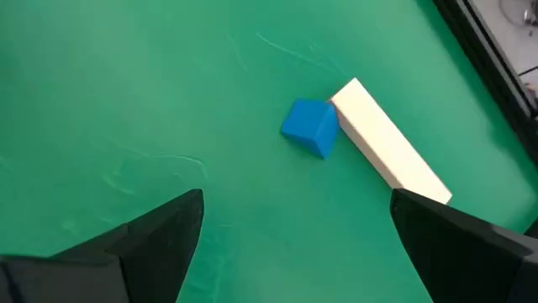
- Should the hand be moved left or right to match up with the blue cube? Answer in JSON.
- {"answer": "right"}
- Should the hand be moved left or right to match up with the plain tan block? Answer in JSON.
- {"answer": "right"}
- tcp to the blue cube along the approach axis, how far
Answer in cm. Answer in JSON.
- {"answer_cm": 8}
